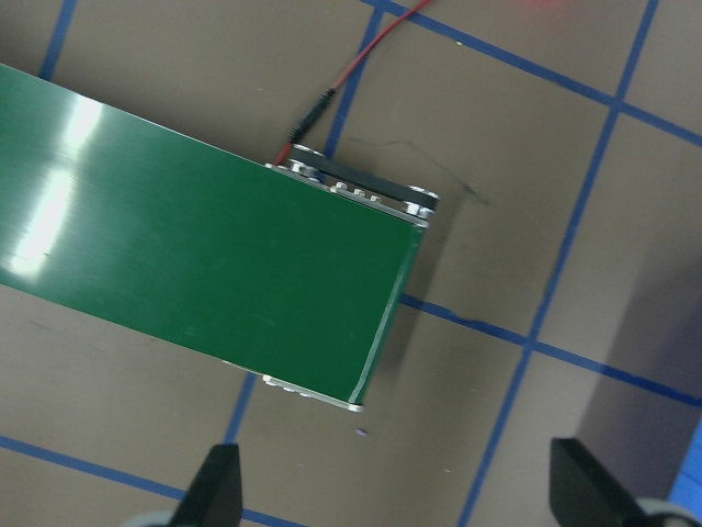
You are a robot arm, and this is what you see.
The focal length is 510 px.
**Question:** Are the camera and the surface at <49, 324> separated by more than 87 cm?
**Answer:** no

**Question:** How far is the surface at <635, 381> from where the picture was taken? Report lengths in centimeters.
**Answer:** Looking through the camera, the surface at <635, 381> is about 49.7 cm away.

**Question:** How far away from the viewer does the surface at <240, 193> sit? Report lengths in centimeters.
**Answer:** Seen from the camera, the surface at <240, 193> lies at a depth of 38.1 cm.

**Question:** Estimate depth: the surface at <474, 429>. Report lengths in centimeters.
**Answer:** The distance between the lens and the surface at <474, 429> is 48.5 cm.

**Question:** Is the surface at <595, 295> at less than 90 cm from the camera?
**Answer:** yes

